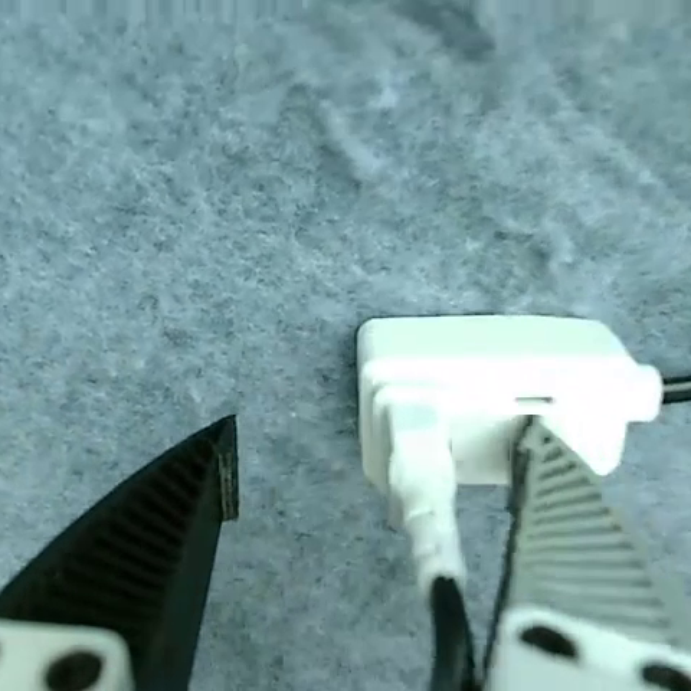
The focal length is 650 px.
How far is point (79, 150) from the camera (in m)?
0.135
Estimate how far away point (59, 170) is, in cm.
13.7
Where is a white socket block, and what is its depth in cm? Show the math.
Location: (491, 373)
Edges: (358, 406), (660, 392)
Size in pixels = sqrt((660 - 358)^2 + (406 - 392)^2) = 302 px
Real size ≈ 6.0 cm
Depth = focal length * real size / size in pixels = 650 * 6.0 / 302 = 12.9 cm
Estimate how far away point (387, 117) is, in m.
0.125
